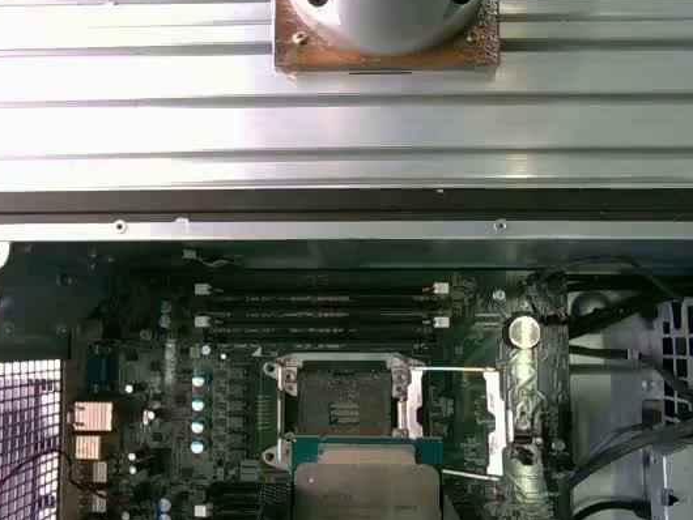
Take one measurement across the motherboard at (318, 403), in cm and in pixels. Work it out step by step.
Real size ≈ 30.3 cm
Endpoints: (72, 403), (569, 403)
Apparent size = 569 − 72 = 497 px
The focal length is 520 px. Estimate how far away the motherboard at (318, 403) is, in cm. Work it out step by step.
Distance = focal length × real size / apparent size = 520 × 30.3 / 497 = 31.7 cm
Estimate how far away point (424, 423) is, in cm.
32.6
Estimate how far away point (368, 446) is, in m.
0.17
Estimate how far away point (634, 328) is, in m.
0.35
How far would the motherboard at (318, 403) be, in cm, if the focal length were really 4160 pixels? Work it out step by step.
Distance = focal length × real size / apparent size = 4160 × 30.3 / 497 = 253.6 cm
